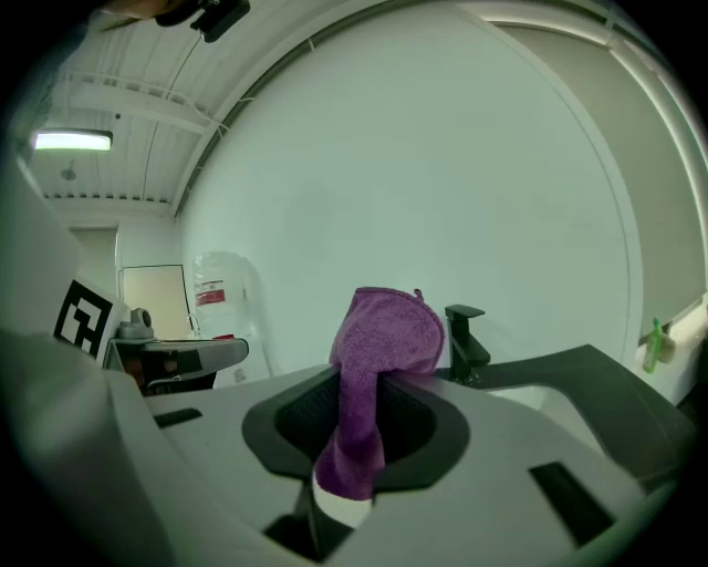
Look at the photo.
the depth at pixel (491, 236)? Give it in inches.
13.8 inches
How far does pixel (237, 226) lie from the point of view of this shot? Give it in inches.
34.2 inches
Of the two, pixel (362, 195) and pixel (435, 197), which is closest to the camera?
pixel (435, 197)
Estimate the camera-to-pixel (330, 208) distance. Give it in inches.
22.1 inches
